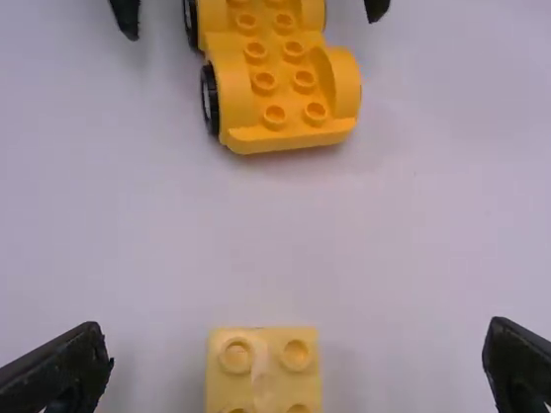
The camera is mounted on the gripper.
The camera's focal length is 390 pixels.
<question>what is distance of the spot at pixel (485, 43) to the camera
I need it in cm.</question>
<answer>22.2</answer>
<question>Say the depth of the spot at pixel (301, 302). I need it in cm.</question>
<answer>13.9</answer>
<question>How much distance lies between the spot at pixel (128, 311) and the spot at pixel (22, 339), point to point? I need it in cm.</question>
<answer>3.0</answer>
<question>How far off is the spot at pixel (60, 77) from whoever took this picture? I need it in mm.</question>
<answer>161</answer>
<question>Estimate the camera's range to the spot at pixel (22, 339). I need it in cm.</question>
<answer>12.0</answer>
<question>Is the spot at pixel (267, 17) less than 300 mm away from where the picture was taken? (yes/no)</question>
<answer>Yes</answer>
